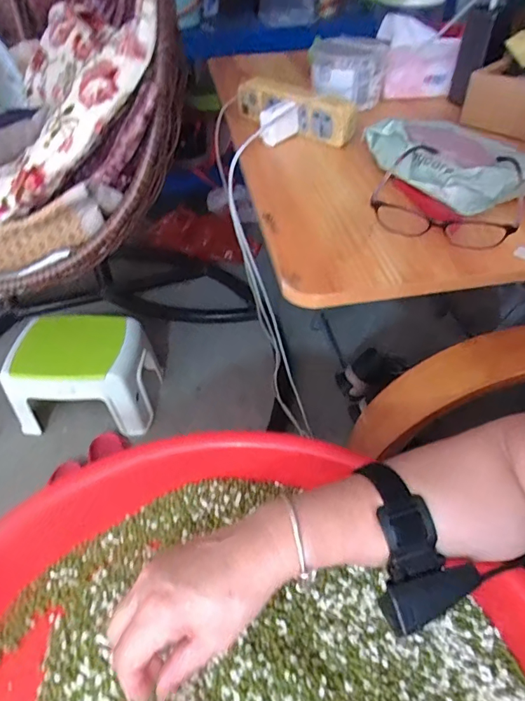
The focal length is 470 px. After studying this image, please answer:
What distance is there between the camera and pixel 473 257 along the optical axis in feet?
1.50

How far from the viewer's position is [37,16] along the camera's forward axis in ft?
3.68

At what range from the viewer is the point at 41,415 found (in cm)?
110.2

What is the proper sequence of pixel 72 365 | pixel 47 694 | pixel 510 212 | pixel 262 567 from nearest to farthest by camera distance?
1. pixel 262 567
2. pixel 47 694
3. pixel 510 212
4. pixel 72 365

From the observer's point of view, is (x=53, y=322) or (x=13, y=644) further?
(x=53, y=322)

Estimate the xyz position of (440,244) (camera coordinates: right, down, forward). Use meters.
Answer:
(0.178, -0.106, 0.466)

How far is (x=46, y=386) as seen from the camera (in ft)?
3.29

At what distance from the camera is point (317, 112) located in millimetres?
637

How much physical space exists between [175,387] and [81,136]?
751 mm

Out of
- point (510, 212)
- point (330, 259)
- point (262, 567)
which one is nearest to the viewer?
point (262, 567)

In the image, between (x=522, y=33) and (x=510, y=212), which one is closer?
(x=510, y=212)

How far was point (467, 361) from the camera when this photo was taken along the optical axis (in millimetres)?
528

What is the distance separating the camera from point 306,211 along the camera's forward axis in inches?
21.42

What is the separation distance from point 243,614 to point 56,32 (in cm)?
104.2

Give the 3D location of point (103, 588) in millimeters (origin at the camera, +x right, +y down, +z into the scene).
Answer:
(-141, 211, 414)

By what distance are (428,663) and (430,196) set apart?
1.474 ft

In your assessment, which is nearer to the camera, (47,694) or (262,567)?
(262,567)

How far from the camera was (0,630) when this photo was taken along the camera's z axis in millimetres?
397

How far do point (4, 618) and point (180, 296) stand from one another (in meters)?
1.16

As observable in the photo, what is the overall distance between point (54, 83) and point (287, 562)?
991 mm

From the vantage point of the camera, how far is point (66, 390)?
1.00m

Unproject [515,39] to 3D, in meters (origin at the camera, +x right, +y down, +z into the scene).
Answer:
(0.356, -0.437, 0.656)

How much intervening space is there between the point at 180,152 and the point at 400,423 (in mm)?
1525
